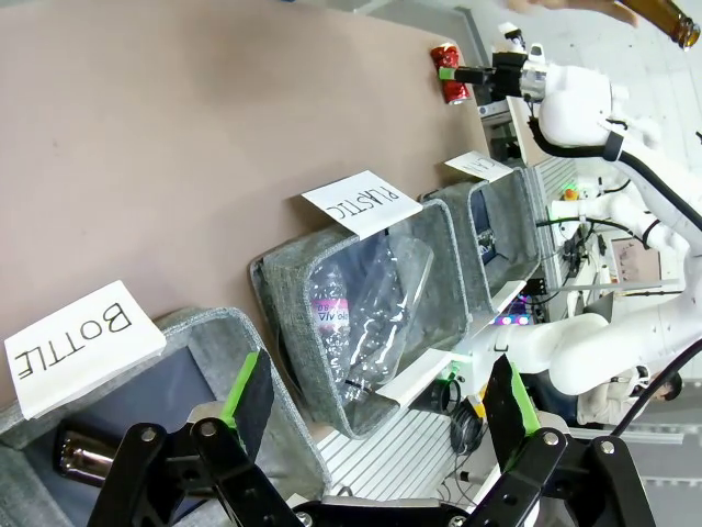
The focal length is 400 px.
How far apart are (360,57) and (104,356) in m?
0.571

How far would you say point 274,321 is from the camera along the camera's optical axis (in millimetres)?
435

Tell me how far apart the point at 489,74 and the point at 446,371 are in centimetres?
64.9

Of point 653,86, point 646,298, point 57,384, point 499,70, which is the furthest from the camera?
point 646,298

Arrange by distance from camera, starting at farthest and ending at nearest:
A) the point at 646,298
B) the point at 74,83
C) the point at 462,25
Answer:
the point at 462,25, the point at 646,298, the point at 74,83

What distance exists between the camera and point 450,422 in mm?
983

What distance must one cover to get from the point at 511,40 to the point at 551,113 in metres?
0.185

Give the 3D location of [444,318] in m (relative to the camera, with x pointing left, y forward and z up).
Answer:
(-0.150, 0.620, -0.079)

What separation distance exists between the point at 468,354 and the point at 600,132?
558mm

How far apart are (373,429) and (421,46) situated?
0.723 meters

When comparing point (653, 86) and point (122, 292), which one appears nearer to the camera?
point (122, 292)

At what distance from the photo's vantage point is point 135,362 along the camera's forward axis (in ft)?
0.862

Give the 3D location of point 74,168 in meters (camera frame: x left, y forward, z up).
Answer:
(0.261, 0.303, 0.095)

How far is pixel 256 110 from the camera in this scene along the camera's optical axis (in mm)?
452

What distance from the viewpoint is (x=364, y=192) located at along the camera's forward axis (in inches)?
19.32

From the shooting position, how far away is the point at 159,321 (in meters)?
0.360

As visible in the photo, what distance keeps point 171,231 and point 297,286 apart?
143 millimetres

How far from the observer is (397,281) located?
61.0 cm

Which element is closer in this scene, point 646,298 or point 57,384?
point 57,384

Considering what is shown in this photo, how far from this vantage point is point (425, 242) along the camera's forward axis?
59.2 cm

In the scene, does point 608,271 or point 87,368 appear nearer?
point 87,368

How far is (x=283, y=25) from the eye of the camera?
1.583 feet

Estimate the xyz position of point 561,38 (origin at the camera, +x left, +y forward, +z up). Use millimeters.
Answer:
(-1660, 2464, 1817)
